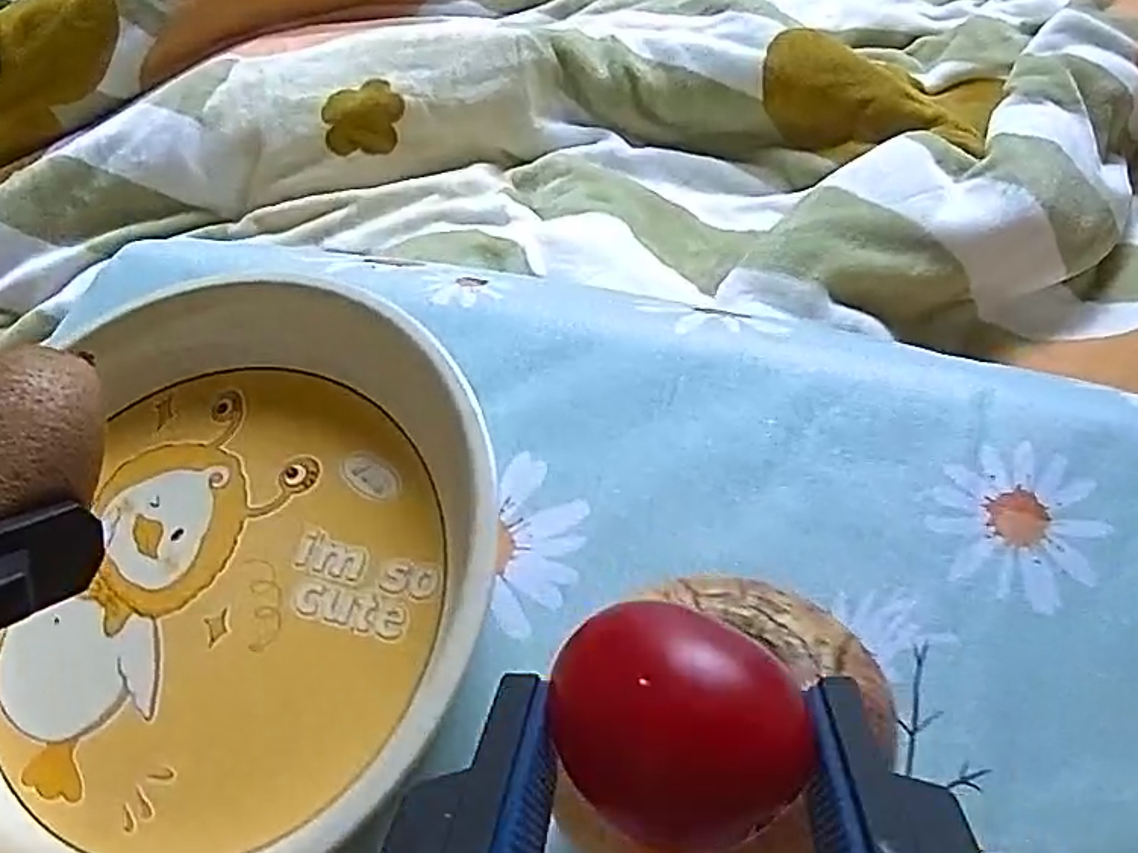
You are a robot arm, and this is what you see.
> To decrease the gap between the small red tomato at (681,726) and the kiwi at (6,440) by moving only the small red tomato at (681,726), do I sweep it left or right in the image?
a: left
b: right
a
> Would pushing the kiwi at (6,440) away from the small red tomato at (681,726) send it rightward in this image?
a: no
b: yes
a
